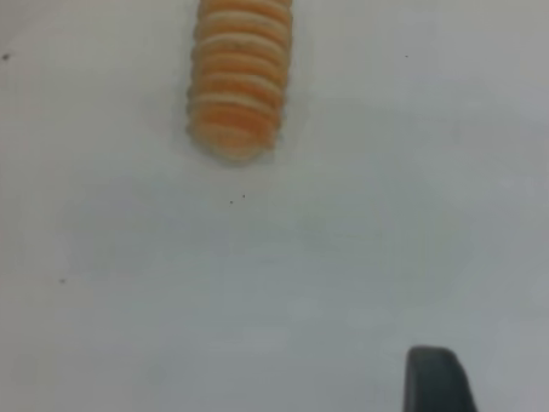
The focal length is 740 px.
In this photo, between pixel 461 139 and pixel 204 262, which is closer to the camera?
pixel 204 262

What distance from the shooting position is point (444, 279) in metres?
0.44

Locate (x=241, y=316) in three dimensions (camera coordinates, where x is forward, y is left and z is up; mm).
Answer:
(432, 19, -65)

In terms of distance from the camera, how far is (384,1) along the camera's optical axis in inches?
21.30

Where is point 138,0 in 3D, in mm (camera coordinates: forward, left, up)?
(538, 98, 148)

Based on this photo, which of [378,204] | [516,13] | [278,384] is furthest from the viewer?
[516,13]

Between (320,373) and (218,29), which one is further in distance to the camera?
(218,29)

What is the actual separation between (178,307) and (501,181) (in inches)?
8.65

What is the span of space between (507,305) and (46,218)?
0.932 ft

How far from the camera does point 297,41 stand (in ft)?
1.72

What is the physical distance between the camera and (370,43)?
20.62 inches

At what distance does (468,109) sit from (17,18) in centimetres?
32.1

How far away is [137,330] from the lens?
0.43 metres

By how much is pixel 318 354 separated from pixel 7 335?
17.8 cm

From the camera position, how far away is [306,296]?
17.24 inches

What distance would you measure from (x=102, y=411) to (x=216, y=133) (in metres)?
0.17

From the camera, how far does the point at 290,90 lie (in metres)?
0.51

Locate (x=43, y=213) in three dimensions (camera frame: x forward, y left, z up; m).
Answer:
(0.460, 0.143, -0.005)

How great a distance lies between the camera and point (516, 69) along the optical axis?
0.52 metres

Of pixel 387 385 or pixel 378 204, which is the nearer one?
pixel 387 385

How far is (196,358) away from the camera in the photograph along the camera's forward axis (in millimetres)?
420

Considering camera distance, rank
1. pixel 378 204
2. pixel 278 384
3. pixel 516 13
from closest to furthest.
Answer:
1. pixel 278 384
2. pixel 378 204
3. pixel 516 13

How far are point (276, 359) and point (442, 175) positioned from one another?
6.39 inches
